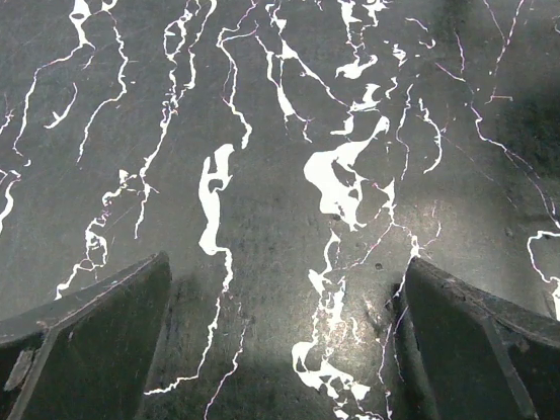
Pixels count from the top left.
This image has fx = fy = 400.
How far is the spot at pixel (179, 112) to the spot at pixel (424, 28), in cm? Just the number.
13.4

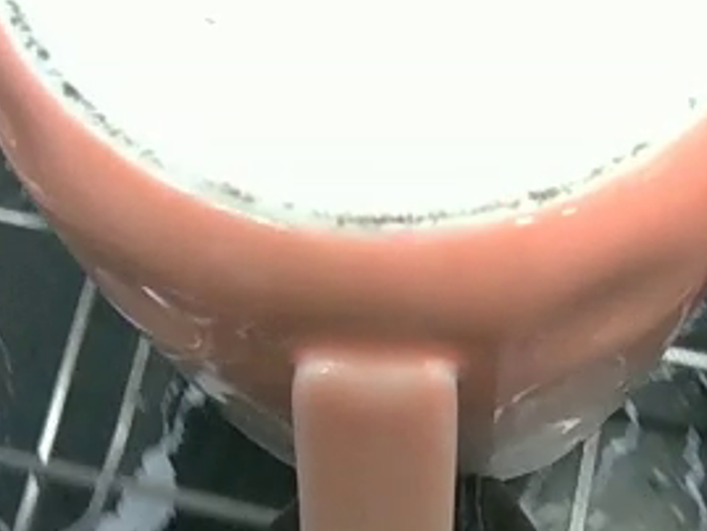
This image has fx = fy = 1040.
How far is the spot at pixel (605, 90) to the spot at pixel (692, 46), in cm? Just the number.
0.8

